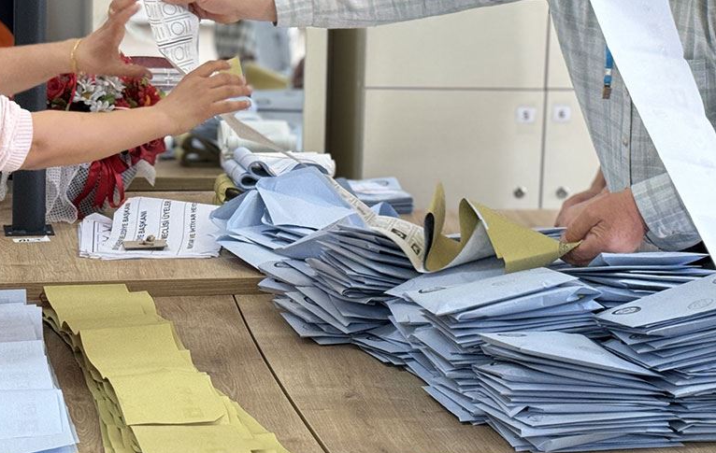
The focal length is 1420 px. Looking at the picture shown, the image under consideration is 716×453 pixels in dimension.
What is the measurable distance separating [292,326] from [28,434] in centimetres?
65

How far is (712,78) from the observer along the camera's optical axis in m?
2.23

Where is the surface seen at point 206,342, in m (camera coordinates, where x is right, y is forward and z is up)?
(-0.23, 2.18, -0.18)

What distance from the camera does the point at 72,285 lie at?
2391mm

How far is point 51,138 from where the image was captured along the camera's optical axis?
1.96m

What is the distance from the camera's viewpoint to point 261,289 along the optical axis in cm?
248

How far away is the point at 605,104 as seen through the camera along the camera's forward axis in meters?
2.46

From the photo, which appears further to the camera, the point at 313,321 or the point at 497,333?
the point at 313,321

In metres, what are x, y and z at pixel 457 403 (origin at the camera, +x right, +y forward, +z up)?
(0.13, 1.86, -0.23)

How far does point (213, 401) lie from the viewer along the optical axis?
176 cm

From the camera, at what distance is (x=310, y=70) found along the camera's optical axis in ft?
12.9

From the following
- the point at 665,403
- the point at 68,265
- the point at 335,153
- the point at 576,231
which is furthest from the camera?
the point at 335,153

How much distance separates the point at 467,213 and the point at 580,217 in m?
0.17

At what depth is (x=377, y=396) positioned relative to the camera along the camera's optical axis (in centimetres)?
195

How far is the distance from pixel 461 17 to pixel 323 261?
5.80 feet

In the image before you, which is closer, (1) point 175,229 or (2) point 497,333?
(2) point 497,333

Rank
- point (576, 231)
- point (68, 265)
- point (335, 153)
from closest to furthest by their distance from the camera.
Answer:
point (576, 231) → point (68, 265) → point (335, 153)

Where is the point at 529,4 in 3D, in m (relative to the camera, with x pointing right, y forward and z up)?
(0.47, 3.89, 0.61)

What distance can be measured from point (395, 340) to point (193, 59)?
573 millimetres

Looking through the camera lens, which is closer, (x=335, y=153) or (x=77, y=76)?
(x=77, y=76)

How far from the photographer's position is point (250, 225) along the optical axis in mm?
2735

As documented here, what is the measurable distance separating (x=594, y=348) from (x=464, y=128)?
220 cm

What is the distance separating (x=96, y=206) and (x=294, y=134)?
1.11 metres
